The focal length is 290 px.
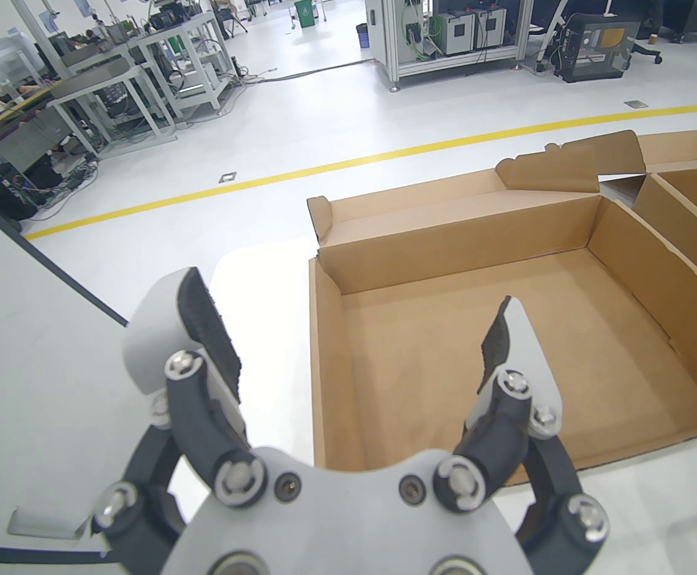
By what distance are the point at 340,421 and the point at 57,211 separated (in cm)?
350.9

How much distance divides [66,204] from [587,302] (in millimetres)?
3653

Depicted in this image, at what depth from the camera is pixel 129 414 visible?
50.7cm

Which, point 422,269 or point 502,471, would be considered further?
point 422,269

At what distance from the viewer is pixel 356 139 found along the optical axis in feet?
7.073

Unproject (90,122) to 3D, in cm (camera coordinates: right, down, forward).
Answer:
(-296.4, -189.4, 311.8)

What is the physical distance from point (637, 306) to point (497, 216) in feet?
0.530

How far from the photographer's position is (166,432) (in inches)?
3.14

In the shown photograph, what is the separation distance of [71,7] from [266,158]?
465.6 centimetres

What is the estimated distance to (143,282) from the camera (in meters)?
1.574

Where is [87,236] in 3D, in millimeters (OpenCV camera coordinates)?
(-1897, -369, 2033)

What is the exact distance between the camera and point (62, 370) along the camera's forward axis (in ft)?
1.354

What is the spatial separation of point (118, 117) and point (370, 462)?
4.650m

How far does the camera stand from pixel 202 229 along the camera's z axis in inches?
70.72

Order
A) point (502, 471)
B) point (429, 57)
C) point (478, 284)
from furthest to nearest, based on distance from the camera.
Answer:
point (429, 57) → point (478, 284) → point (502, 471)

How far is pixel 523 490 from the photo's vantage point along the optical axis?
0.205m

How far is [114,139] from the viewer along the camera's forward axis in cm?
329.2

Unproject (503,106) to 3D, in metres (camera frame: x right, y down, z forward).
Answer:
(1.161, -1.350, 2.105)

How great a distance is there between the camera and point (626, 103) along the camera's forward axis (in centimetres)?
189.6

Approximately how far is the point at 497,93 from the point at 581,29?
2.484 feet

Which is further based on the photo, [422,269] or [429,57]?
[429,57]

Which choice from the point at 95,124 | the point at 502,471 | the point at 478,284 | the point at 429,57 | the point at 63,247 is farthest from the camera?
the point at 95,124

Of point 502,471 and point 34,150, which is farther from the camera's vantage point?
point 34,150
